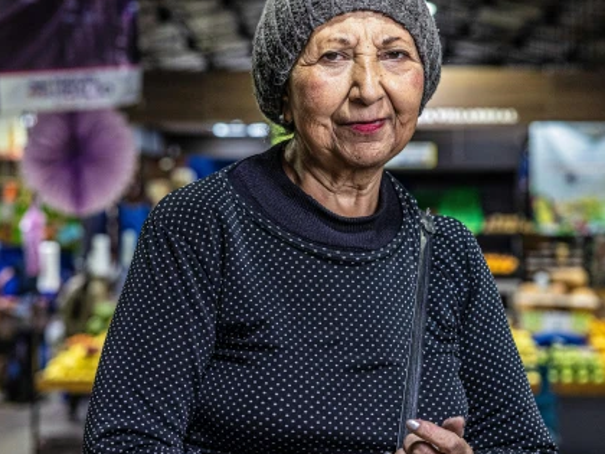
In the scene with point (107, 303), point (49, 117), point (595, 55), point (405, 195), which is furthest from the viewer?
point (595, 55)

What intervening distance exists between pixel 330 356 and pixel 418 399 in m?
0.13

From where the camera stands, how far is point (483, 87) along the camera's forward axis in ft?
27.0

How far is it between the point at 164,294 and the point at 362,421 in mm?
272

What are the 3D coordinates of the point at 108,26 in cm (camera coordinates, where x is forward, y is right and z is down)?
(589, -93, -96)

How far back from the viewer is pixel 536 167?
9.57 m

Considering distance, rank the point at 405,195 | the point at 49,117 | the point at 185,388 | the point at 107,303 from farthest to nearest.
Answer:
the point at 107,303, the point at 49,117, the point at 405,195, the point at 185,388

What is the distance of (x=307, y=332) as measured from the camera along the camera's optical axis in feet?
4.72

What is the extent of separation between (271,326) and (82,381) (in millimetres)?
5928

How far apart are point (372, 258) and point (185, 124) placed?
698 cm

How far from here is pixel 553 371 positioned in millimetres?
7580

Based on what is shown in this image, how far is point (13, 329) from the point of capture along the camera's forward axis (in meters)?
12.7

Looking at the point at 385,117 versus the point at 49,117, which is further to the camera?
the point at 49,117

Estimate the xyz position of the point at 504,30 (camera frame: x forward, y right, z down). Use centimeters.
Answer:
(2725, 450, -435)

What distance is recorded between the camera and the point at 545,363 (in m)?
7.15

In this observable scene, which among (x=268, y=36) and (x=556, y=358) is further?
(x=556, y=358)

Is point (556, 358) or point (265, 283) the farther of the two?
point (556, 358)

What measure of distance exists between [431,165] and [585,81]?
4.69m

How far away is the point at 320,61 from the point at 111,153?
18.3 ft

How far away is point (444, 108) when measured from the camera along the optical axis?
26.6 feet

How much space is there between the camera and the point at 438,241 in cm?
160

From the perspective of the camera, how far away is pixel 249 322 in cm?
143

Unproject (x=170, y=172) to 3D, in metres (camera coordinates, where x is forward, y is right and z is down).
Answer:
(21.86, -2.33, -0.97)
